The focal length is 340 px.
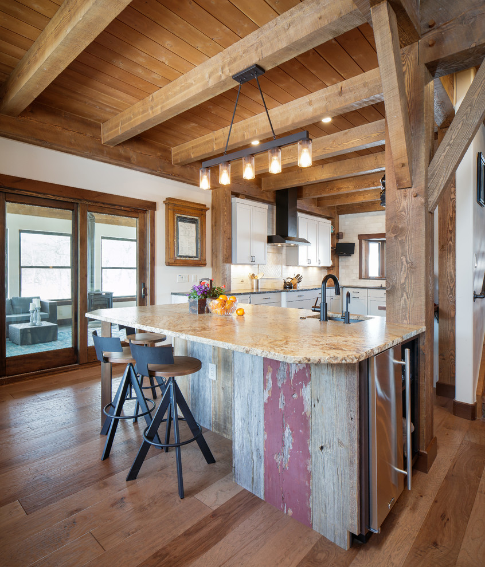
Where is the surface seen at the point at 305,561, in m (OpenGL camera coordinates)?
(0.26, -1.17, -1.42)

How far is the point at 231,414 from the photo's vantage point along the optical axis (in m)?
2.49

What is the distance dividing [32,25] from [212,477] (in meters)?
3.35

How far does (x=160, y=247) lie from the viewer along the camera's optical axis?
16.1 feet

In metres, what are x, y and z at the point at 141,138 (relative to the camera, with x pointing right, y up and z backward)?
(-1.32, 1.91, -4.42)

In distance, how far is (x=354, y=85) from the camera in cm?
291

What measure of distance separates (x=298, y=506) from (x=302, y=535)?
0.38ft

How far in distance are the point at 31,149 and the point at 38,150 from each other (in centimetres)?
7

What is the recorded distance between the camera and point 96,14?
2.07m

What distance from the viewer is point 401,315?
2.22 m

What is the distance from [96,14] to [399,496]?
3331mm

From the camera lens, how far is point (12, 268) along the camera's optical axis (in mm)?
3656

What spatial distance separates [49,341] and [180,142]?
10.1 ft

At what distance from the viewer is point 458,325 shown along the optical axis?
298 centimetres

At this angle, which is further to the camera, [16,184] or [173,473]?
[16,184]

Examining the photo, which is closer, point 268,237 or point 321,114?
point 321,114

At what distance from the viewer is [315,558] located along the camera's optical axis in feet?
4.70

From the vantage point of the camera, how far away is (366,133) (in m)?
3.93

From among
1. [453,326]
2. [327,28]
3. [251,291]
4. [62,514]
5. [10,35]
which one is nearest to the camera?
[62,514]

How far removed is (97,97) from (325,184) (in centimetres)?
412

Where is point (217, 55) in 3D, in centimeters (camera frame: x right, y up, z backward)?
(-20, 180, -266)

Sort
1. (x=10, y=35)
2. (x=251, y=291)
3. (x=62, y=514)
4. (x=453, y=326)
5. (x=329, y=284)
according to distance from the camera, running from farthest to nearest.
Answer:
(x=329, y=284), (x=251, y=291), (x=453, y=326), (x=10, y=35), (x=62, y=514)
